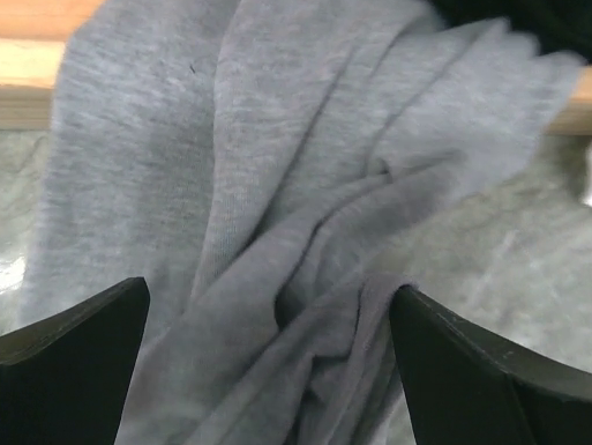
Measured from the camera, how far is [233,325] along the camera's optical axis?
0.15 metres

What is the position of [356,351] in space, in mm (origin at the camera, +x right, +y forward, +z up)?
(19, 140, -40)

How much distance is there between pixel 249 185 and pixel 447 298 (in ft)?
0.43

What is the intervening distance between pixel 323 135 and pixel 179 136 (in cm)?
5.0

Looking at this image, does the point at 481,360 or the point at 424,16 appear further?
the point at 424,16

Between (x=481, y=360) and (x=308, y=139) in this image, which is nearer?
(x=481, y=360)

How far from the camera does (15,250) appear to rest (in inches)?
7.27

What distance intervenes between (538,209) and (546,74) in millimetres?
87

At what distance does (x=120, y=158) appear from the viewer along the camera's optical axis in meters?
0.15

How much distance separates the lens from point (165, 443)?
0.16 m

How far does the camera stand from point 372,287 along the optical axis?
0.15 meters

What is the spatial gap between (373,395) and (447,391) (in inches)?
1.98

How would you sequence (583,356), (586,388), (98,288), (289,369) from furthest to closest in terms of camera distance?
(583,356) → (98,288) → (289,369) → (586,388)

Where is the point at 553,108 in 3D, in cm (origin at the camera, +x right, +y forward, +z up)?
(10.2, 18.2, 4.5)

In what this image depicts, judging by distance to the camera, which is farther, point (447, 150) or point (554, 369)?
point (447, 150)

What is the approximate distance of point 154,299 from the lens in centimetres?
17.5

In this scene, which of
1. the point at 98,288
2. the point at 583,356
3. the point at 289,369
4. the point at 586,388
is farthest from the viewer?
the point at 583,356

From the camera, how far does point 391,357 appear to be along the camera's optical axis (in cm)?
14.4

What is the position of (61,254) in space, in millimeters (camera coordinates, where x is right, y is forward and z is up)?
(-85, 161, -12)

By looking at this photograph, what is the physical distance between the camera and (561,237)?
247 millimetres

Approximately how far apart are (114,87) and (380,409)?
0.14 metres

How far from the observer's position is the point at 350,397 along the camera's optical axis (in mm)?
140

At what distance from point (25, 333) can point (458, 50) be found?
167 millimetres
